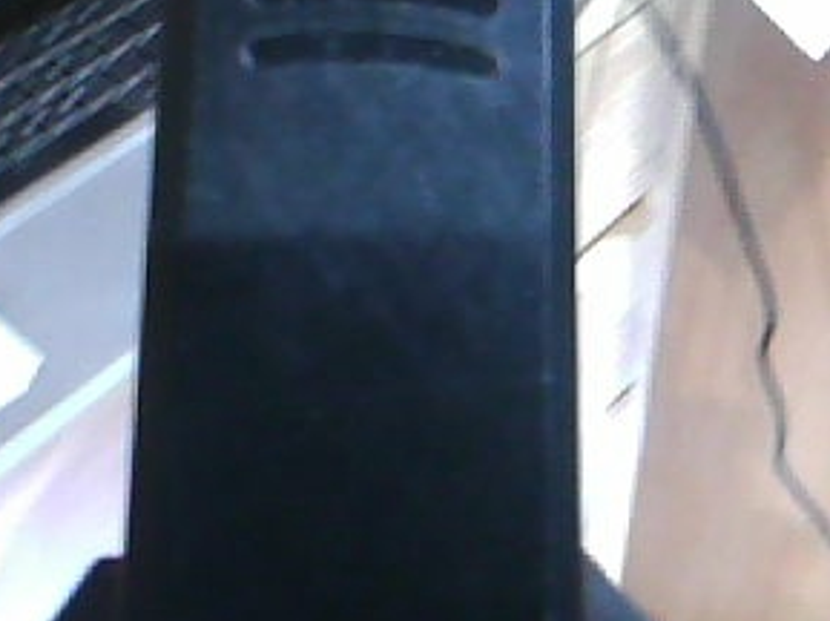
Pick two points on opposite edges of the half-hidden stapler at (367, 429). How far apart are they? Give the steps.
True size ≈ 3.0 cm
Endpoints: (136, 429), (575, 429)
Size in the image = 575 − 136 = 439 px
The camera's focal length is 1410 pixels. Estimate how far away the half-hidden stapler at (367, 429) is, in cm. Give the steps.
Depth = focal length × true size ÷ size in the image = 1410 × 3.0 ÷ 439 = 9.6 cm
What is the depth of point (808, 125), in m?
0.83
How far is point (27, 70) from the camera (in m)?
0.60
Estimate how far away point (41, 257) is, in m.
0.52
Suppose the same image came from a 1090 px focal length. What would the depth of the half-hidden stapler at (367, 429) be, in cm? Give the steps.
Depth = focal length × true size ÷ size in the image = 1090 × 3.0 ÷ 439 = 7.4 cm
